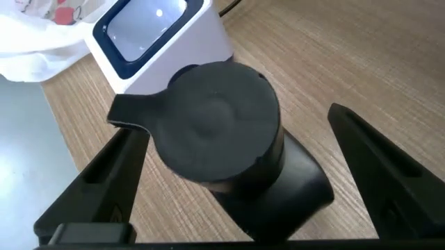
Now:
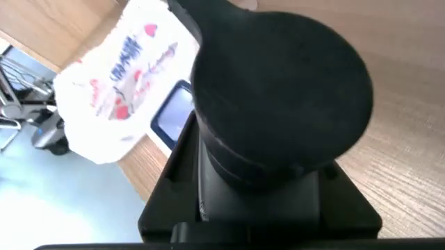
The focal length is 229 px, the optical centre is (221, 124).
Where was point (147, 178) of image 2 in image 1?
[80, 116]
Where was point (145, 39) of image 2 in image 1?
out of view
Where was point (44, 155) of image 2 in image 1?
out of view
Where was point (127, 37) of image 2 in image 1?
out of view
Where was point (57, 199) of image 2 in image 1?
out of view
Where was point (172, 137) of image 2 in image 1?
[125, 55]
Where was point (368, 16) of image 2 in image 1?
out of view
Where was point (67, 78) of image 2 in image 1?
out of view
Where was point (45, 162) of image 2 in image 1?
out of view
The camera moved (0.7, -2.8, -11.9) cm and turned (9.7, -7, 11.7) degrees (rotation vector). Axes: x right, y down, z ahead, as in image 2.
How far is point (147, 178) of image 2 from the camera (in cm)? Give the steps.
In image 1: (80, 116)
Lens distortion: small
With the camera's turn undone = (80, 116) rotated by (-9.7, 7, -11.7) degrees = (119, 179)
Shift in x = 119 - 147 = -28 px
Pixels from centre = 119 - 221 = -102 px
Depth = (focal length * move right - pixels from centre * move ahead) / shift = (229 * 0.7 - (-102) * (-11.9)) / (-28) = (160.3 - 1213.8) / (-28) = -1053.5 / (-28) = 37.6 cm
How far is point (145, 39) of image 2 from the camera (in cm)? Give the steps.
In image 1: out of view, so can't triangulate
Depth by eye ~ 50.7 cm
